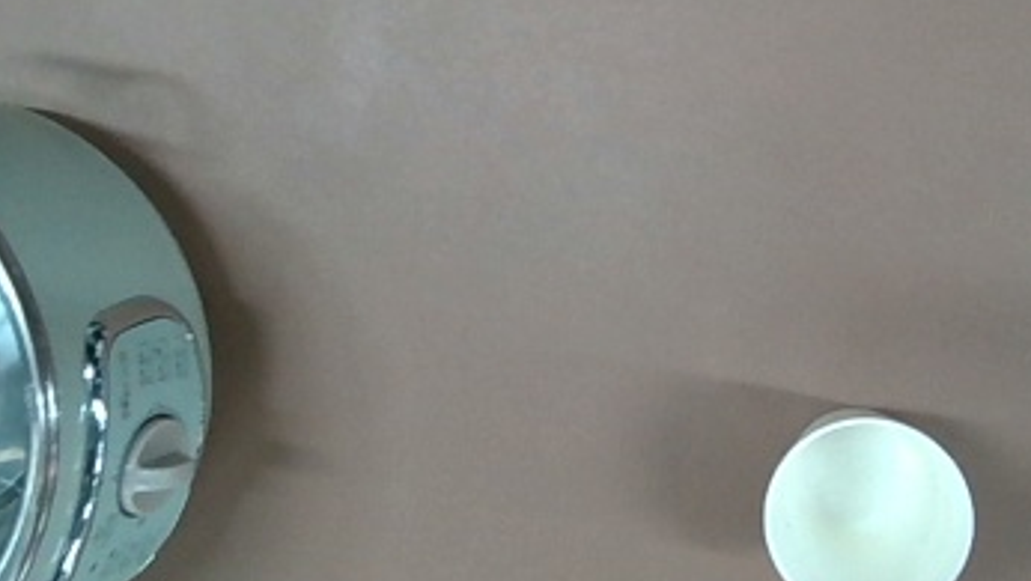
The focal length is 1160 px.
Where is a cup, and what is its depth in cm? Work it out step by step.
Location: (865, 508)
Edge pixels: (776, 474), (960, 566)
Span in pixels = √((960 − 776)² + (566 − 474)²) = 206 px
True span ≈ 7.6 cm
Depth = focal length × true span ÷ span in pixels = 1160 × 7.6 ÷ 206 = 42.8 cm
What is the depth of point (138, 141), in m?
0.535
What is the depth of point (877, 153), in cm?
50.6
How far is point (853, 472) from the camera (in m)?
0.445
